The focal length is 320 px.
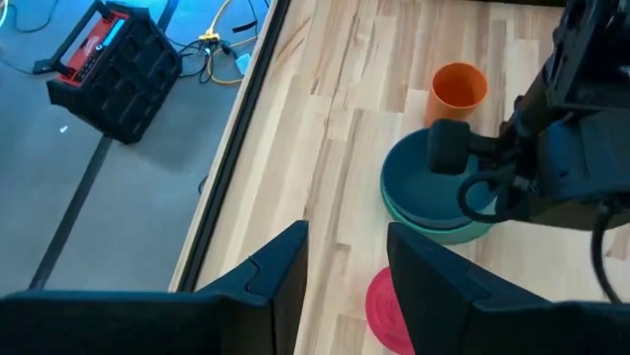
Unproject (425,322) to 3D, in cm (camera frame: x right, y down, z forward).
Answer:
(2.6, 3.4, 7.7)

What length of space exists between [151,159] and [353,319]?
4.544 feet

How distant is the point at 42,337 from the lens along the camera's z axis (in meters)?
0.035

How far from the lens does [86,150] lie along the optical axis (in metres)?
1.572

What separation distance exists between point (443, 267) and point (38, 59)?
2484 millimetres

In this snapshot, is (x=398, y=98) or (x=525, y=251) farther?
(x=398, y=98)

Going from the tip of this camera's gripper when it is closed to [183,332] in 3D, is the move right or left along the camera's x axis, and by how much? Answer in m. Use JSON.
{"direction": "left", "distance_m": 0.025}

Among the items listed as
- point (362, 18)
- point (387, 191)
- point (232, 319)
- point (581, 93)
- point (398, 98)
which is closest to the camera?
point (232, 319)

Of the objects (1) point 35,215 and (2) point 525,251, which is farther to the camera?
(1) point 35,215

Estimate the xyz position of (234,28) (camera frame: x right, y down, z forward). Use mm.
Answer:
(-454, -831, 1730)

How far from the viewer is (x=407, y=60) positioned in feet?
1.992

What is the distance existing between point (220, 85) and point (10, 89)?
121.9 cm

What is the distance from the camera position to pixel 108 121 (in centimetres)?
136.4

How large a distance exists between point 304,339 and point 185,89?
1.516 metres

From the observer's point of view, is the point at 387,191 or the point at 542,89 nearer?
the point at 542,89

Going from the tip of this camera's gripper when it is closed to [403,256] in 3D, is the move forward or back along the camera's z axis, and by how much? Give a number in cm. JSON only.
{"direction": "back", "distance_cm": 2.0}

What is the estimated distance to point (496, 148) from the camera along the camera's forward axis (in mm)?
328

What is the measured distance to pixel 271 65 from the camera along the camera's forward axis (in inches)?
24.92

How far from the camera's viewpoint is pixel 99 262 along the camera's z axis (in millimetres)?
1372

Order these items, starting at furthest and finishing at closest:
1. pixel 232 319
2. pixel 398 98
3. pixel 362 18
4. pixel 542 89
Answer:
pixel 362 18
pixel 398 98
pixel 542 89
pixel 232 319

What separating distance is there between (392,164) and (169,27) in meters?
1.838

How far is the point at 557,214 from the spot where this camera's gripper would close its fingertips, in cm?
20.8

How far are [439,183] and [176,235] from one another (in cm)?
122.8

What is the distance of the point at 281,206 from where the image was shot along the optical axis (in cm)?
53.3

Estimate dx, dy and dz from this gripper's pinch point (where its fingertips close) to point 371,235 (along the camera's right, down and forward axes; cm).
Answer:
(7.5, 6.7, 39.3)

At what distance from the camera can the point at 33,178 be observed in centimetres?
155.1

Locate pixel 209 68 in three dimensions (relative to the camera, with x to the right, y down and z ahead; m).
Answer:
(-0.568, -0.585, 1.659)
